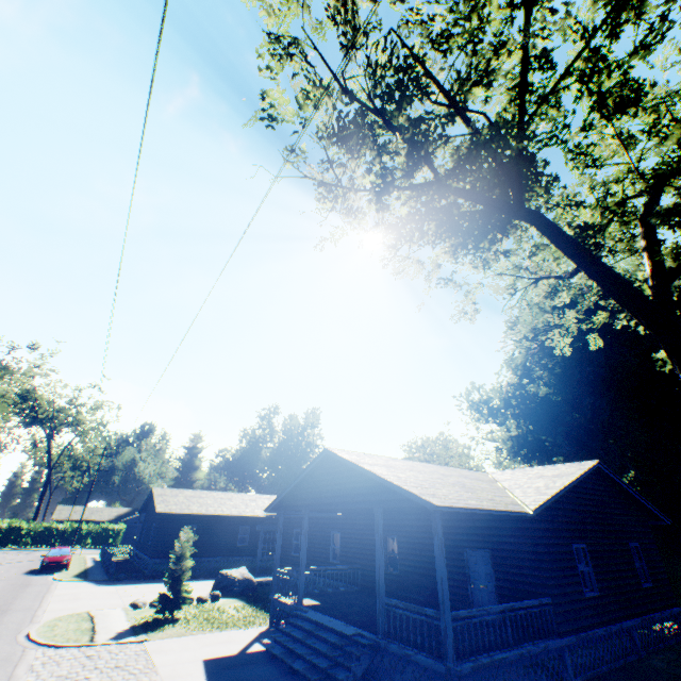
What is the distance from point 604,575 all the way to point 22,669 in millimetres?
19547

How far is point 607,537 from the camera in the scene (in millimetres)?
14109

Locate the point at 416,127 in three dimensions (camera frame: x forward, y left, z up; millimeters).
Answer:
(10219, -2283, 6403)

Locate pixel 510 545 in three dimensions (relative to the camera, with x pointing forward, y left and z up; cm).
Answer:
(1232, -614, -741)

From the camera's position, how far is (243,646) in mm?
12297

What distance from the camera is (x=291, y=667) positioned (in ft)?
34.0

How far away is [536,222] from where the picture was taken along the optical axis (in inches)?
332

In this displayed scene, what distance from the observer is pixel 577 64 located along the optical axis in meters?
7.27

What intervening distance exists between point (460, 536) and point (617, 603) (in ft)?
19.2

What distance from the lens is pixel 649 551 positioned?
1577 centimetres

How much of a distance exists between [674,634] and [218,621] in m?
19.4

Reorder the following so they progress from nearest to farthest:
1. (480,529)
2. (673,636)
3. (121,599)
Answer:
1. (480,529)
2. (673,636)
3. (121,599)

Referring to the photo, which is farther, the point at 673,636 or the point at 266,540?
the point at 266,540

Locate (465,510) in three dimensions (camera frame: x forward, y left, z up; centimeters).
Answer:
(945, -347, -471)

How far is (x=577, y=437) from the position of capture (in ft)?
86.8

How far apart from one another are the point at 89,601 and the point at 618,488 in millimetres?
27177

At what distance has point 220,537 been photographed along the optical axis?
31219mm

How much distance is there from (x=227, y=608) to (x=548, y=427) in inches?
1023

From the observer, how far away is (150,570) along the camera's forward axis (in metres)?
27.6

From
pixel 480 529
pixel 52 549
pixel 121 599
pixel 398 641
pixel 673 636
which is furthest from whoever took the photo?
pixel 52 549

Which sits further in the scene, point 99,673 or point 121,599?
point 121,599

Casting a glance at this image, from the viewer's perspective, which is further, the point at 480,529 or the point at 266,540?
the point at 266,540

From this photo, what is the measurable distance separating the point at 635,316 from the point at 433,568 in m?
13.1
